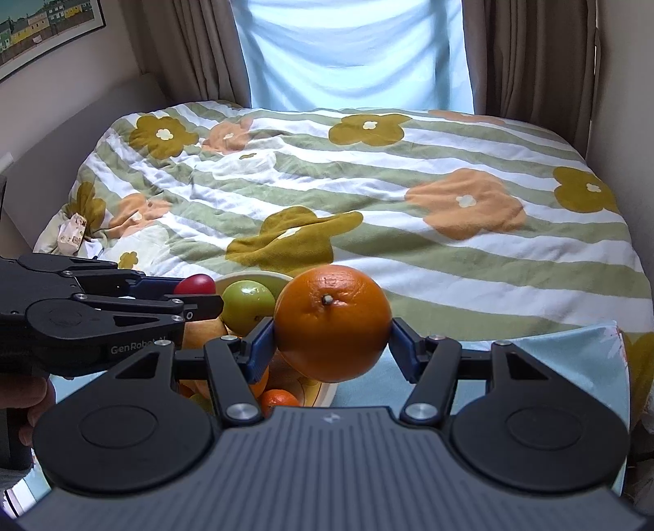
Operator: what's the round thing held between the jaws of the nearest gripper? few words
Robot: an orange
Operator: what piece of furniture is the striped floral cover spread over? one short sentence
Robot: The striped floral cover is spread over the bed.
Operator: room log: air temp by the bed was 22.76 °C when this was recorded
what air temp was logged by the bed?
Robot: 22.76 °C
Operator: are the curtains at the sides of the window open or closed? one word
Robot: Open
Operator: Tell me the distance from the viewpoint to point (230,224). [mm] Leave out the unit.
Robot: 762
